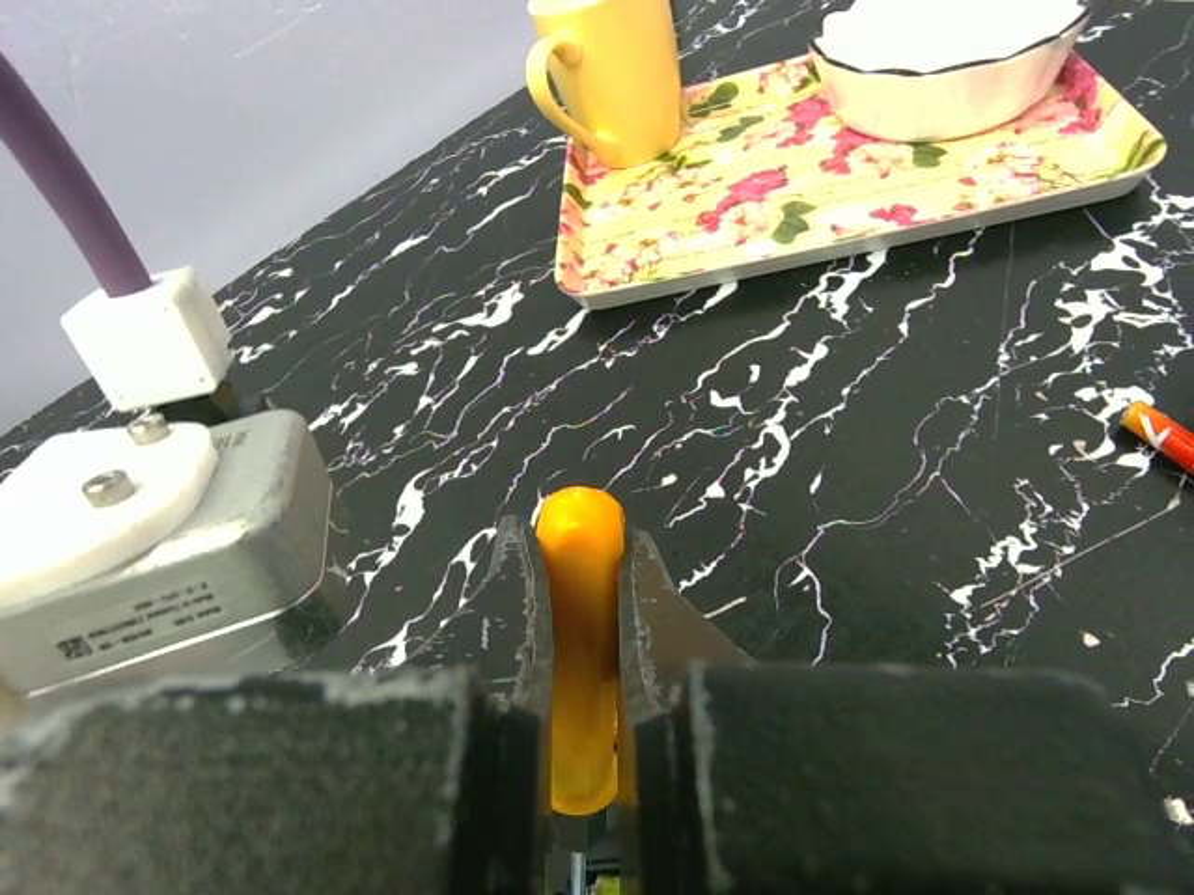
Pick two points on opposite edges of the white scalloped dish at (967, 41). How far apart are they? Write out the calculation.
Physical size ≈ 12.1 cm
Edge pixels: (818, 70), (1058, 70)
Size in pixels = 1058 − 818 = 240 px
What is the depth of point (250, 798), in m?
0.034
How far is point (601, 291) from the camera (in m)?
0.376
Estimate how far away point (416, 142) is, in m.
0.614
